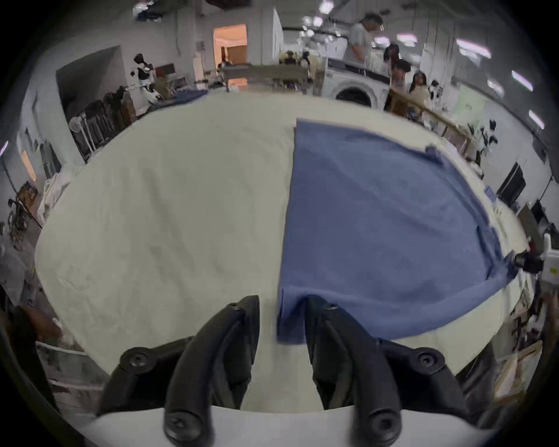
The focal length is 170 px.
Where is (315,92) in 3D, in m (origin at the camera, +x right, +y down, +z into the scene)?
(0.329, -1.205, 1.189)

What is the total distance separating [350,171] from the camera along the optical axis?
0.845ft

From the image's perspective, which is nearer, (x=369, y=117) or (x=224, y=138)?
(x=224, y=138)

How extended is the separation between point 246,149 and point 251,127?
0.367 feet

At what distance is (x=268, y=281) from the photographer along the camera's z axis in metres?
0.157

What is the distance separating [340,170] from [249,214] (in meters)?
0.169

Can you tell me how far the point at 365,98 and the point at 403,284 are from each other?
5.175ft

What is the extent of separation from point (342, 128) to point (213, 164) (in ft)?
1.017

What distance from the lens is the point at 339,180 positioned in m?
0.243

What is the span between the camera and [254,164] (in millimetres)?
255

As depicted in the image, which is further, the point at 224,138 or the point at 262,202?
the point at 224,138

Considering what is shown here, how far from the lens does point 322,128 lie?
340 mm

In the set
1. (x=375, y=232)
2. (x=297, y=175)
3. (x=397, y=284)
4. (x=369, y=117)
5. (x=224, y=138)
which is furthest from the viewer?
(x=369, y=117)

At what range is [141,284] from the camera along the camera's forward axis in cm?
14.1

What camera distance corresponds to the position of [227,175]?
23.7 centimetres

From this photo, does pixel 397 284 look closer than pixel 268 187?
Yes

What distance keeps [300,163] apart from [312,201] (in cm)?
8.3

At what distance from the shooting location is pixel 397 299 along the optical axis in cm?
14.9

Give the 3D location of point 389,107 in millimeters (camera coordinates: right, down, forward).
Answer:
(1038, -1102, 1083)

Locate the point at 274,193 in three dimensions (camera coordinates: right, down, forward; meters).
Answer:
(-0.007, -0.041, 0.220)

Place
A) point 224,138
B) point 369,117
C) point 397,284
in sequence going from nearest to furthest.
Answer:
point 397,284
point 224,138
point 369,117

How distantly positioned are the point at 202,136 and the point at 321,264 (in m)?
0.368

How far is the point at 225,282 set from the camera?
0.152 meters
